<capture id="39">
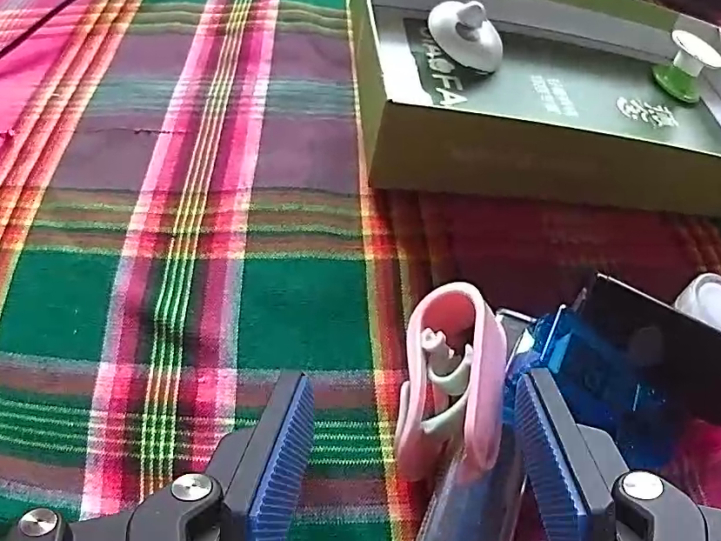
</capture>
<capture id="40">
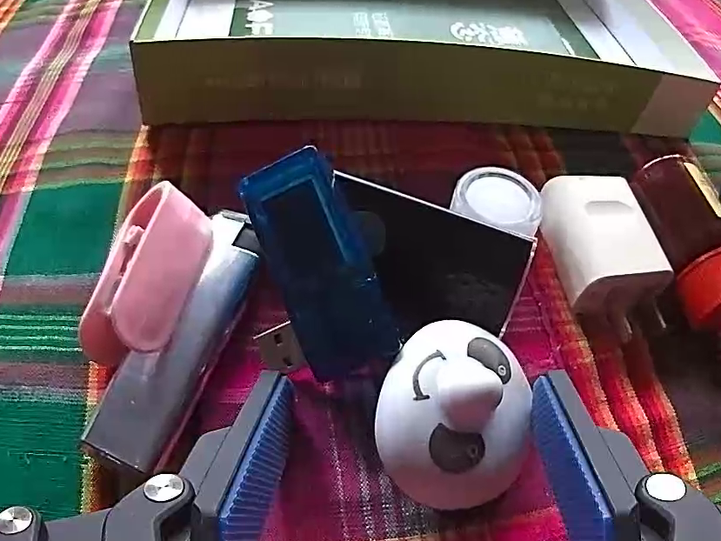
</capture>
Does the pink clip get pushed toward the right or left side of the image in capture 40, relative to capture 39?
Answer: left
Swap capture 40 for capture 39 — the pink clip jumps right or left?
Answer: right
